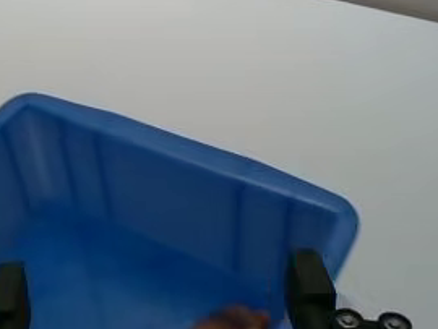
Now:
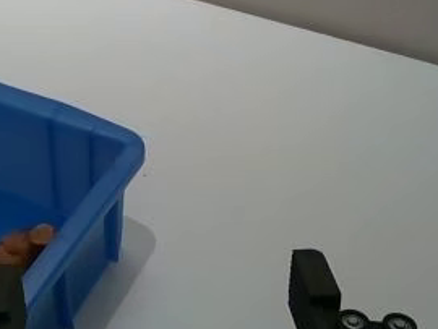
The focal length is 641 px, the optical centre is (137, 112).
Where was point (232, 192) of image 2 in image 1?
out of view
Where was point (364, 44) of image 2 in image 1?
out of view
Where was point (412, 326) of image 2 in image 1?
on the gripper
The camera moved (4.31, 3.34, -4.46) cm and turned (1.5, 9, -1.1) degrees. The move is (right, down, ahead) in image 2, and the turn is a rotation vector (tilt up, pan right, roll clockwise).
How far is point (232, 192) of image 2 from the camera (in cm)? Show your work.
In image 1: out of view, so can't triangulate
Estimated depth ≈ 38.4 cm
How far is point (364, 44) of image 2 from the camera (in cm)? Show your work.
In image 1: out of view, so can't triangulate
Estimated depth ≈ 52.6 cm
